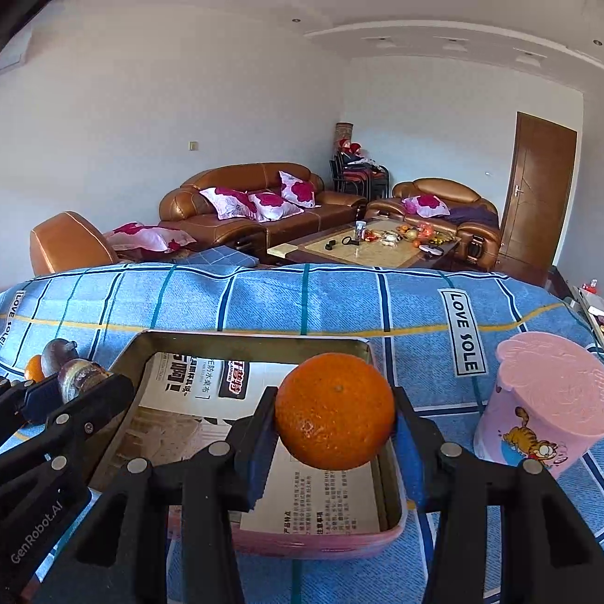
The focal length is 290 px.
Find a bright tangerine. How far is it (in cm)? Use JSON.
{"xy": [335, 410], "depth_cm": 9.2}
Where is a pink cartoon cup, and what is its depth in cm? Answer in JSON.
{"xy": [554, 401], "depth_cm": 12.0}
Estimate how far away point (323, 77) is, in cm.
291.9
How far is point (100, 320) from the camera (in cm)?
24.4
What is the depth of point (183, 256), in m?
1.31
